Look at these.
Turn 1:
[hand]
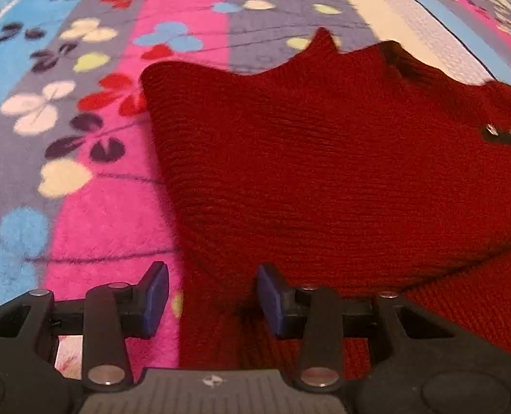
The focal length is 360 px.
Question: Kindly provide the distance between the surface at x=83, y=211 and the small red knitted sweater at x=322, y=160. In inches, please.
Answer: ~6.2 inches

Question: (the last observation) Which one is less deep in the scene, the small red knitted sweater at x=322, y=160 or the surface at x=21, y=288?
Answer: The surface at x=21, y=288

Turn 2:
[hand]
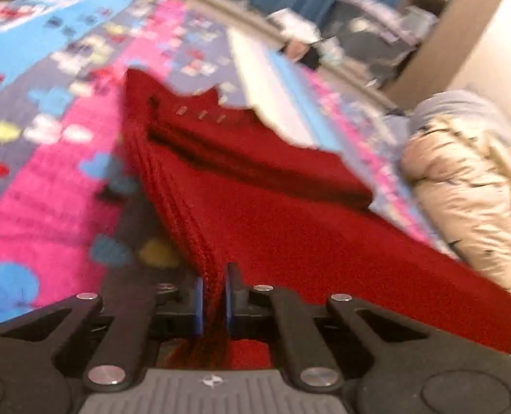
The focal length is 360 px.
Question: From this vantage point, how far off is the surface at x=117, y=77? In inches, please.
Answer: ~22.6 inches

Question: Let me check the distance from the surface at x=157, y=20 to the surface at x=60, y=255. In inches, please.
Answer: ~38.9 inches

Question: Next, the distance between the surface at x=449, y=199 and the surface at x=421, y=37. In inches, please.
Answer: ~74.1 inches

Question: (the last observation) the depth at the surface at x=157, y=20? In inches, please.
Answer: ~39.7 inches

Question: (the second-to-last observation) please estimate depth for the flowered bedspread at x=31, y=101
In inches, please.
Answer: ~10.4 inches

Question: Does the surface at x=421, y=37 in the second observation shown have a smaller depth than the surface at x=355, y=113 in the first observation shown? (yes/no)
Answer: No

